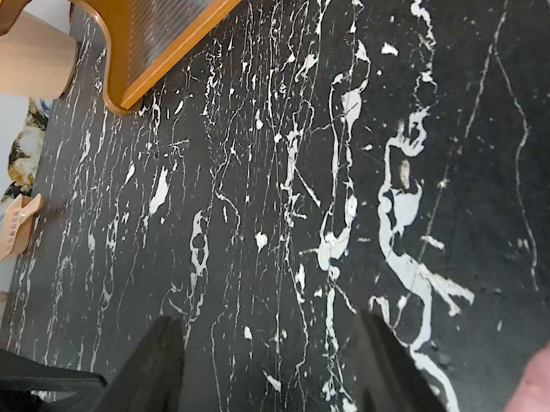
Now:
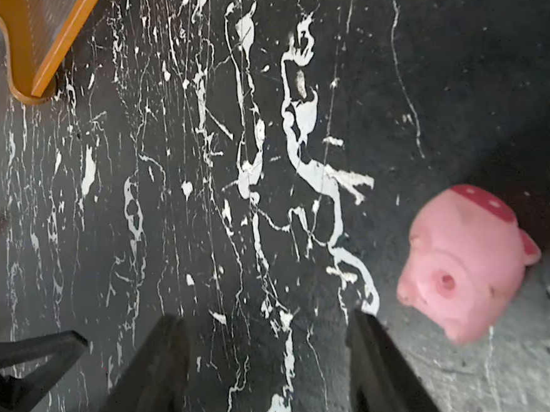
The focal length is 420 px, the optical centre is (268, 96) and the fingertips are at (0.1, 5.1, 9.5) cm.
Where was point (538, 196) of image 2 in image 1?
out of view
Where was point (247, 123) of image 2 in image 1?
[338, 195]
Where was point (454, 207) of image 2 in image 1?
out of view
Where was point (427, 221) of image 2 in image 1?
[547, 370]
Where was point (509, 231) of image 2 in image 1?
out of view
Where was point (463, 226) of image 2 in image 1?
out of view
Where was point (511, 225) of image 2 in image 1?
out of view
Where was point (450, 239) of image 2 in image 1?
out of view
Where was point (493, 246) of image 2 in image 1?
out of view
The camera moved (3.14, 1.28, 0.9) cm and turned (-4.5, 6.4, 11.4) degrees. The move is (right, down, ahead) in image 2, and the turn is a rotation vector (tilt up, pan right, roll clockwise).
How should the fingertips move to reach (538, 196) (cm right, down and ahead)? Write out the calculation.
Match in image 1: out of view, so can't triangulate
Depth ≈ 13.1 cm
Right of the camera ≈ 8.5 cm
Down from the camera ≈ 2.9 cm
From the fingertips = (right, down, depth) - fingertips = (8.5, 2.9, 13.1) - (0.1, 5.1, 9.5) = (8.4, -2.2, 3.6) cm
Between the fingers? no
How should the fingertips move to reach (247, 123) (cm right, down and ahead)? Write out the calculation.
Match in image 1: (338, 195)
Lens distortion: small
Corrected for the turn = (338, 195) rotated by (4.5, -6.4, -11.4) degrees = (304, 149)
Parallax in x = 304 - 247 = 57 px
Pixels from centre = 304 - 268 = 36 px
Depth = (focal length * move right - pixels from centre * move ahead) / parallax = (420 * 3.14 - 36 * 0.9) / 57 = (1318.8 - 32.4) / 57 = 1286.4 / 57 = 22.6 cm
Right of the camera = (x - centre x) * depth / focal length = (247 - 268) * 22.6 / 420 = -1.1 cm
Down from the camera = (y - centre y) * depth / focal length = (123 - 96) * 22.6 / 420 = 1.5 cm
From the fingertips = (right, down, depth) - fingertips = (-1.1, 1.5, 22.6) - (0.1, 5.1, 9.5) = (-1.2, -3.6, 13.1) cm
Between the fingers? no
